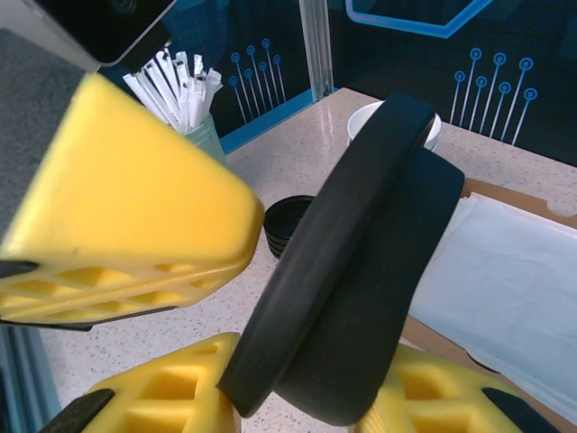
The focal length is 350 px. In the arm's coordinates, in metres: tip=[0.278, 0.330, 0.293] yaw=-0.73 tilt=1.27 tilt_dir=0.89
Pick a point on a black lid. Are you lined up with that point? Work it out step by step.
Black lid: pixel (361, 262)
Where the gripper would land, going straight down: (295, 351)
Error right in the picture ≈ 0.018 m
Error up in the picture ≈ -0.005 m (measured parallel to the ground, though from here the point appears above the landing spot)
Picture right, in the arm's axes = (cos(yaw), sin(yaw)) = (cos(-0.73), sin(-0.73)) = (0.745, -0.667)
Picture up, in the arm's axes = (-sin(yaw), cos(yaw)) = (0.667, 0.745)
Move = error right · picture right + error up · picture up = 0.018 · (0.745, -0.667) + (-0.005) · (0.667, 0.745) = (0.010, -0.016) m
New position = tip + move = (0.278, 0.330) + (0.010, -0.016) = (0.288, 0.314) m
Length of the move = √(0.010² + (-0.016)²) = 0.019 m
Lined up (within 0.02 m)? 0.019 < 0.02, so yes
